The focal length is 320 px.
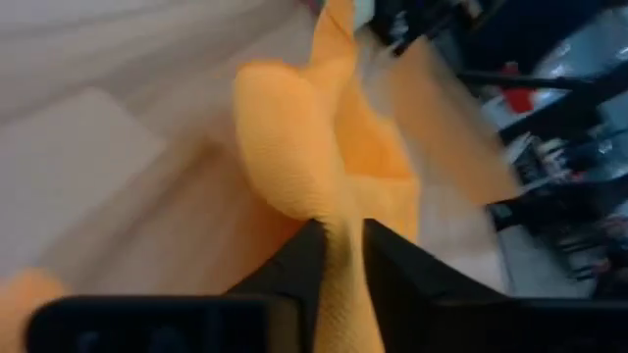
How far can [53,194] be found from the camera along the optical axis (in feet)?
0.382

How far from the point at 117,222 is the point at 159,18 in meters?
0.140

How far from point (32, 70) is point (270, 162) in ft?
0.362

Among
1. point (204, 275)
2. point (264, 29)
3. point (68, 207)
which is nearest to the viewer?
point (68, 207)

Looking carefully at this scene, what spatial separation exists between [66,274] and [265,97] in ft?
0.309

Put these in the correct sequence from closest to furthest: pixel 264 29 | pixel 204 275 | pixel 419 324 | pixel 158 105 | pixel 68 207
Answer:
pixel 419 324 → pixel 68 207 → pixel 204 275 → pixel 158 105 → pixel 264 29

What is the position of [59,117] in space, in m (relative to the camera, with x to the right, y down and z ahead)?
(-0.107, -0.026, 0.130)

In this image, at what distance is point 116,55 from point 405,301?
18.1cm

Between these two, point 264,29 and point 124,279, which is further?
point 264,29

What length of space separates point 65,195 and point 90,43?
8.4cm

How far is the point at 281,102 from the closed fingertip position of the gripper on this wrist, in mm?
56

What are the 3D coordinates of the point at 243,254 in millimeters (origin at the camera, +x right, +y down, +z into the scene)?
(-37, 38, 163)

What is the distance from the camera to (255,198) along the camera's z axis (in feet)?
0.611

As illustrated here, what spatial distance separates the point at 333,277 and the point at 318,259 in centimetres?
3.0

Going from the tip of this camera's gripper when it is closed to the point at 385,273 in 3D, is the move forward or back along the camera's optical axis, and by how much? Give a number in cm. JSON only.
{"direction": "back", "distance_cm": 3.2}

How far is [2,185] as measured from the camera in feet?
0.352

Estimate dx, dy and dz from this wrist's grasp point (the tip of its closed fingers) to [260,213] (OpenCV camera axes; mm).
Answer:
(-42, 0, 74)

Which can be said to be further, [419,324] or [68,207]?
[68,207]

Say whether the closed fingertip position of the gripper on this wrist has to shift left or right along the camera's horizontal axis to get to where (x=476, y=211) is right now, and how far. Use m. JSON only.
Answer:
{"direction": "right", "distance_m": 0.246}

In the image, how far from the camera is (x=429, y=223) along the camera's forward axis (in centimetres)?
35.2

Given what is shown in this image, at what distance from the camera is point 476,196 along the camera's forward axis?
52.3cm

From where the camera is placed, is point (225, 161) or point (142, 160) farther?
point (225, 161)

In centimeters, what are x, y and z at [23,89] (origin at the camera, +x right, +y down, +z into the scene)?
(-11.7, -3.6, 12.5)

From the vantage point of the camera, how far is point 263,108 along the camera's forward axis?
0.122 m

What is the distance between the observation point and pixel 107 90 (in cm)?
15.1

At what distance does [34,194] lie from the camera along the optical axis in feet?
0.370

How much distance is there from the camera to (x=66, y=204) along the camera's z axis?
118 millimetres
